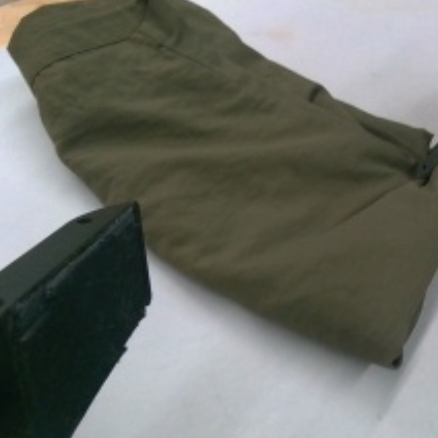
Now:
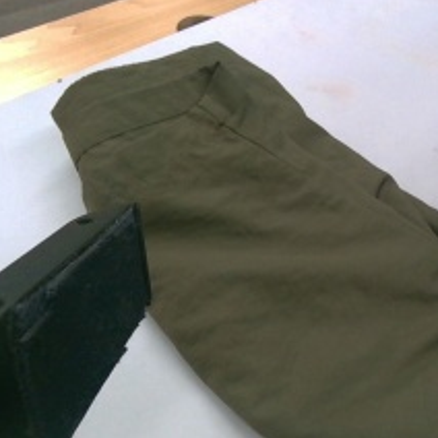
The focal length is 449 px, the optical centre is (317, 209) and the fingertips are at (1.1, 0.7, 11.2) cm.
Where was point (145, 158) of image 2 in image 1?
[91, 73]
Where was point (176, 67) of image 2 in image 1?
[117, 1]
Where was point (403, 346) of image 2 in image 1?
[334, 212]
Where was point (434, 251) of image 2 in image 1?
[361, 137]
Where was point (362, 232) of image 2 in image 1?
[294, 126]
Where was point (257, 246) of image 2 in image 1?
[198, 144]
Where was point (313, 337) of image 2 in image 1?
[249, 208]
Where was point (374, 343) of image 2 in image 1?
[307, 211]
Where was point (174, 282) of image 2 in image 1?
[122, 171]
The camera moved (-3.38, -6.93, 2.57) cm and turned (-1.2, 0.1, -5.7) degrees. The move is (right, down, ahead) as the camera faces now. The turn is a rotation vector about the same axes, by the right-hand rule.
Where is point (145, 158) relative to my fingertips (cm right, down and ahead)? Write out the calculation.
In image 1: (91, 73)
Lens distortion: small
With the camera's turn undone = (91, 73) rotated by (1.2, -0.1, 5.7) degrees = (104, 40)
Shift in y = 40 − 158 = -118 px
Pixels from centre = 40 − 209 = -169 px
Depth = (focal length × move down − pixels from centre × move ahead) ÷ shift = (449 × (-6.93) − (-169) × 2.57) ÷ (-118) = (-3111.57 − (-434.33)) ÷ (-118) = -2677.24 ÷ (-118) = 22.7 cm
Right of the camera = (x − centre x) × depth ÷ focal length = (145 − 317) × 22.7 ÷ 449 = -8.7 cm
Down from the camera = (y − centre y) × depth ÷ focal length = (158 − 209) × 22.7 ÷ 449 = -2.6 cm
From the fingertips = (right, down, depth) − fingertips = (-8.7, -2.6, 22.7) − (1.1, 0.7, 11.2) = (-9.8, -3.3, 11.5) cm
Would closing now pinch that exact spot? no
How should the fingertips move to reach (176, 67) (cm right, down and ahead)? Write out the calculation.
In image 1: (117, 1)
Lens distortion: small
With the camera's turn undone = (117, 1) rotated by (1.2, -0.1, 5.7) degrees = (136, -30)
Shift in y = -30 − 67 = -97 px
Pixels from centre = -30 − 209 = -239 px
Depth = (focal length × move down − pixels from centre × move ahead) ÷ shift = (449 × (-6.93) − (-239) × 2.57) ÷ (-97) = (-3111.57 − (-614.23)) ÷ (-97) = -2497.34 ÷ (-97) = 25.7 cm
Right of the camera = (x − centre x) × depth ÷ focal length = (176 − 317) × 25.7 ÷ 449 = -8.1 cm
Down from the camera = (y − centre y) × depth ÷ focal length = (67 − 209) × 25.7 ÷ 449 = -8.1 cm
From the fingertips = (right, down, depth) − fingertips = (-8.1, -8.1, 25.7) − (1.1, 0.7, 11.2) = (-9.2, -8.8, 14.5) cm
Would closing now pinch that exact spot? no
